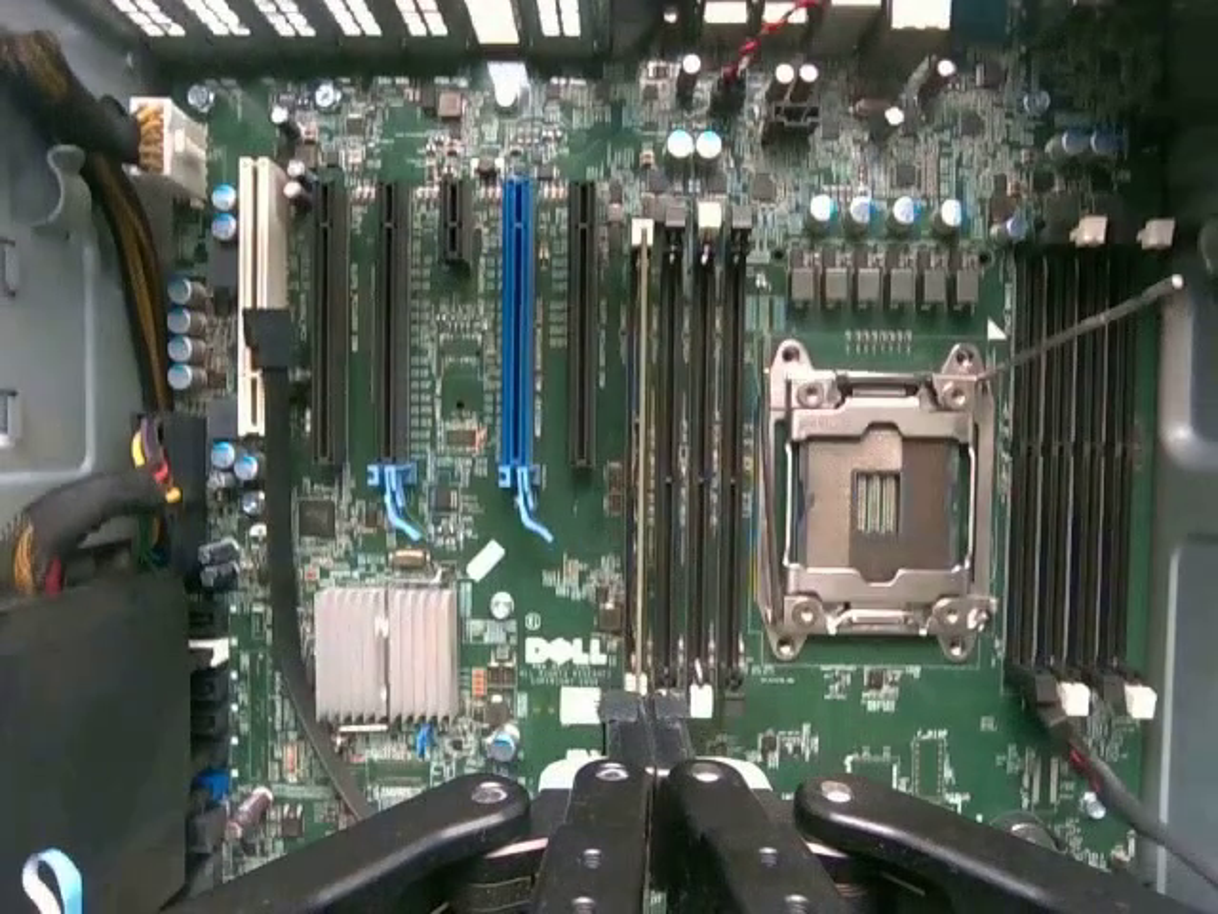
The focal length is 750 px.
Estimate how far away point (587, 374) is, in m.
0.24
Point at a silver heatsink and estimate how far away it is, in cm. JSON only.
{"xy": [385, 654], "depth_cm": 23.9}
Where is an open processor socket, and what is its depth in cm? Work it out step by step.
Location: (876, 496)
Edge pixels: (874, 635), (879, 372)
Apparent size = √((879 − 874)² + (635 − 372)²) = 263 px
Real size ≈ 8.4 cm
Depth = focal length × real size ÷ apparent size = 750 × 8.4 ÷ 263 = 24.0 cm
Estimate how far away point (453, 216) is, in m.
0.24
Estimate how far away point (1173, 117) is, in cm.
23.5
